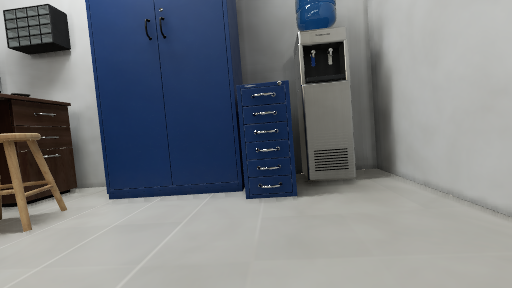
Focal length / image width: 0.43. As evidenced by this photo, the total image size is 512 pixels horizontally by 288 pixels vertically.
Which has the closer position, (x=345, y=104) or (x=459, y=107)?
(x=459, y=107)

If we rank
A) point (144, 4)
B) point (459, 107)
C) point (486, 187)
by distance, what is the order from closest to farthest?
point (486, 187)
point (459, 107)
point (144, 4)

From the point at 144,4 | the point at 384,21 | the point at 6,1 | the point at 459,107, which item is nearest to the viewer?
the point at 459,107

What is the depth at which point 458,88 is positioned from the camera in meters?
0.962

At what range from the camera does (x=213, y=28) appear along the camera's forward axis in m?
1.401

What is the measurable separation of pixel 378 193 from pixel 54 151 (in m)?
2.228

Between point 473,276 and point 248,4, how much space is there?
200.1 centimetres

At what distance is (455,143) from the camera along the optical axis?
1.002 meters

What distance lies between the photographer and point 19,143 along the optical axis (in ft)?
4.966

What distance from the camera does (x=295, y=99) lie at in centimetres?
184.4

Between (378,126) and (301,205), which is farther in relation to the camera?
(378,126)

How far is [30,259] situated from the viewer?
2.523ft

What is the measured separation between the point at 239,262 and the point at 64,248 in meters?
0.671

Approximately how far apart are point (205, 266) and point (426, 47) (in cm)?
136.6

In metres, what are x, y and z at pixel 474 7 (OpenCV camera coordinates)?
(0.811, -0.507, 0.859)

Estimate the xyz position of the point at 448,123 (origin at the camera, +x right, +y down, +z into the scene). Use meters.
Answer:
(0.860, -0.092, 1.033)

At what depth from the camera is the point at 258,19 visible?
1.835 meters

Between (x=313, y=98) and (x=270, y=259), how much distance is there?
3.531ft

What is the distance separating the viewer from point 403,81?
1359mm

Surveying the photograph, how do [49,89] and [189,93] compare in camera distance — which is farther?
[49,89]

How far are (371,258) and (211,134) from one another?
1.073 m

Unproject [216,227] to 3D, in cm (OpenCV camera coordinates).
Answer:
(-15.5, 32.8, 90.9)

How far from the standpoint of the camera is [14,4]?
2.002 meters
